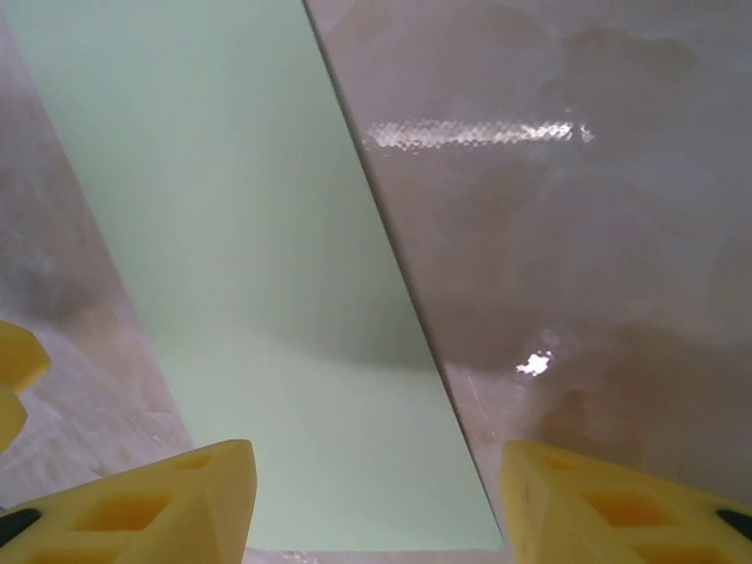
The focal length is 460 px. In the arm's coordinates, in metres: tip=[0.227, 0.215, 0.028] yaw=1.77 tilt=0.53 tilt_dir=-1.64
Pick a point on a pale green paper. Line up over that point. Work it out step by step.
Pale green paper: pixel (194, 111)
Where the gripper would land: (417, 415)
Error right in the image: about -0.060 m
Error up in the image: about 0.069 m
Image right, in the arm's axes = (cos(yaw), sin(yaw)) = (cos(1.77), sin(1.77)) = (-0.198, 0.980)
Image up, in the arm's axes = (-sin(yaw), cos(yaw)) = (-0.980, -0.198)
Move = error right * image right + error up * image up = -0.060 * (-0.198, 0.980) + 0.069 * (-0.980, -0.198) = (-0.056, -0.072) m
Goal = tip + move = (0.227, 0.215) + (-0.056, -0.072) = (0.171, 0.143) m
Length of the move = sqrt((-0.056)^2 + (-0.072)^2) = 0.091 m
Lined up before moving (within 0.02 m)? 0.091 >= 0.02, so no
